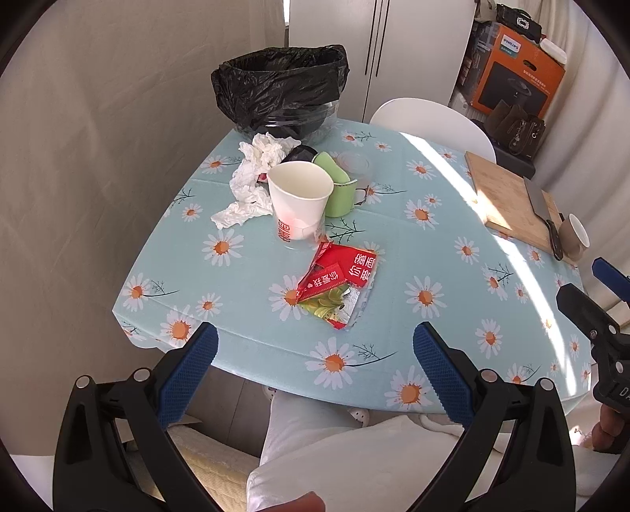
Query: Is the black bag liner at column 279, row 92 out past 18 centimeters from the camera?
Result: yes
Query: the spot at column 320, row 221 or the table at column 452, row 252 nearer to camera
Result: Between the table at column 452, row 252 and the spot at column 320, row 221, the nearer to the camera turns out to be the spot at column 320, row 221.
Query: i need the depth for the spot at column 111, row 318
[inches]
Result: From the lens, the spot at column 111, row 318 is about 18.0 inches away.
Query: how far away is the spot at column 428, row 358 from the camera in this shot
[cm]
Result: The camera is separated from the spot at column 428, row 358 by 8.9 centimeters.
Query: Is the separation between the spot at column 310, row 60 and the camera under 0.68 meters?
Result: yes
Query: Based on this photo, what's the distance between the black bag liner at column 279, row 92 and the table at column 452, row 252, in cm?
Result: The Euclidean distance from the black bag liner at column 279, row 92 to the table at column 452, row 252 measures 39.0 centimeters.
